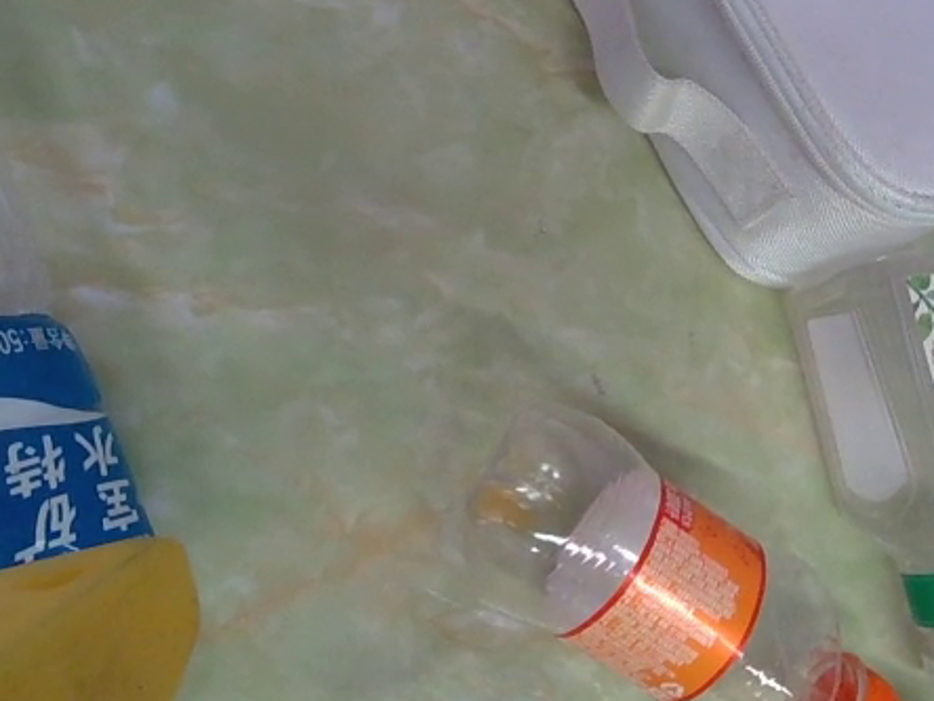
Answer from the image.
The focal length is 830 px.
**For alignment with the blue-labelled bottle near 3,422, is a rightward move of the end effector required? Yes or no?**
no

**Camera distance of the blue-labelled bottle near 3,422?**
18.2 cm

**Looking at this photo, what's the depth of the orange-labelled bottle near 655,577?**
22.7 cm

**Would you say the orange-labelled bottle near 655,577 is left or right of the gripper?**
right

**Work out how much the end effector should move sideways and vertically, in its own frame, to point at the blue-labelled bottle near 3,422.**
left by 13.3 cm, down by 4.5 cm

